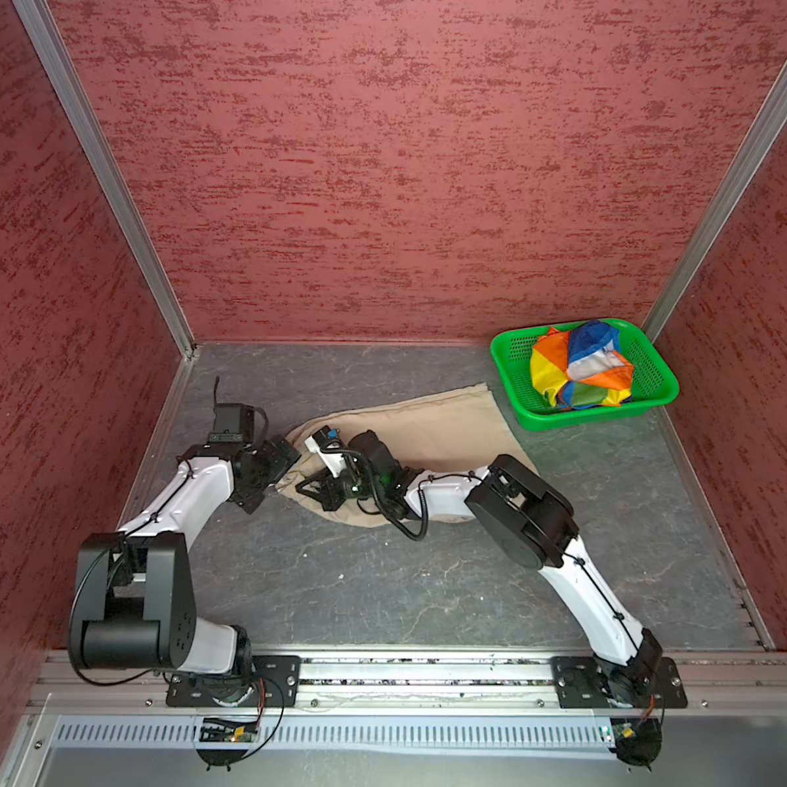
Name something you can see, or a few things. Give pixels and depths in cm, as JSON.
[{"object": "green plastic basket", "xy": [596, 372], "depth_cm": 98.2}, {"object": "multicolour shorts", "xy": [585, 366], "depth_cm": 101.5}, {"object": "slotted cable duct", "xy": [69, 730], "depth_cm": 71.2}]
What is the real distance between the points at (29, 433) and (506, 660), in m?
0.843
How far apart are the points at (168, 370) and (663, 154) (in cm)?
118.6
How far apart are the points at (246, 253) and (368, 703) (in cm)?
90.6
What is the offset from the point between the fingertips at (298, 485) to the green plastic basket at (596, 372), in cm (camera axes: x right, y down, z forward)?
60.8, -22.4, 4.3
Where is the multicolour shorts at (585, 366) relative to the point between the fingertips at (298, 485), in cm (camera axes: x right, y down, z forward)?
59.9, -24.0, 7.7
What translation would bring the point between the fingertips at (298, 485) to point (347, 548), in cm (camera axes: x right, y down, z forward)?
10.1, 11.1, -4.2
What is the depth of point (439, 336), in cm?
126.3
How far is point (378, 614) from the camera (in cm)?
82.3
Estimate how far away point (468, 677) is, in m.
0.766
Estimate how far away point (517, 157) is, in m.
0.893
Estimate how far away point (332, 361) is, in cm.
120.6
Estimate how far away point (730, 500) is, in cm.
95.6
